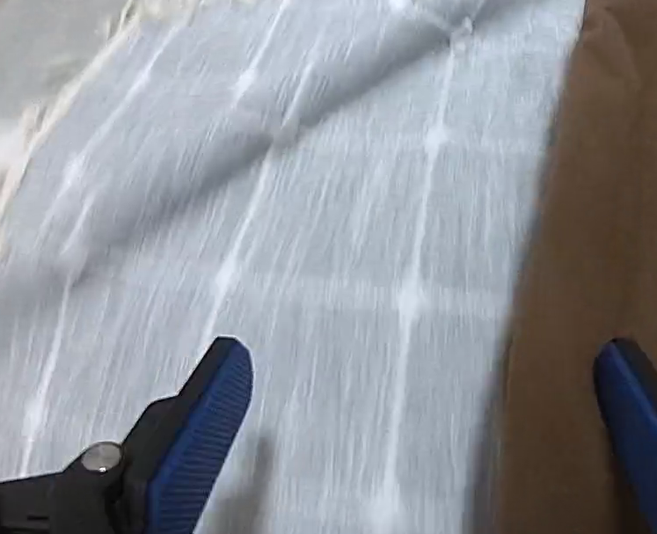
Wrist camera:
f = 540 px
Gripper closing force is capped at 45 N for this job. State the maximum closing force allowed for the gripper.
45 N
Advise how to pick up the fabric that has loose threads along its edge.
Pinch a fold gently, avoiding the fringe.
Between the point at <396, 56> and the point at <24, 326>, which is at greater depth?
the point at <396, 56>
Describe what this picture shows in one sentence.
A gripper with blue-padded black fingers is held over a pale grey fringed cloth with a white grid pattern, next to a plain brown surface that looks like fabric.
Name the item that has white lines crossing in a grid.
a pale grey fringed cloth
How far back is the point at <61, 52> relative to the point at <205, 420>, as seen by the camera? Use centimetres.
21.7 cm
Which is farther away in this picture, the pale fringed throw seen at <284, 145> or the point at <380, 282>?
the pale fringed throw seen at <284, 145>
